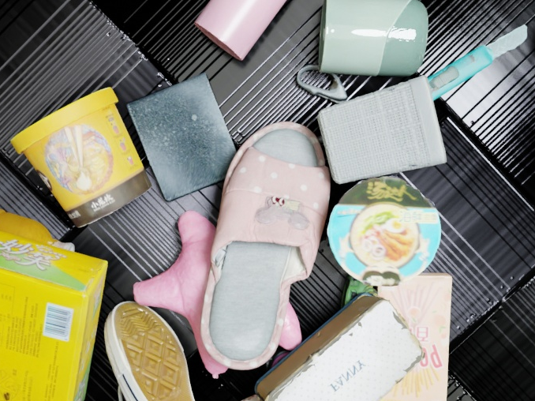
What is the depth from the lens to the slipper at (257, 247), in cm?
75.1
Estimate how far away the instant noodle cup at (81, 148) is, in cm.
77.1
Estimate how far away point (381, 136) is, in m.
0.71
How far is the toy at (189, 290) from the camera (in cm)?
80.1
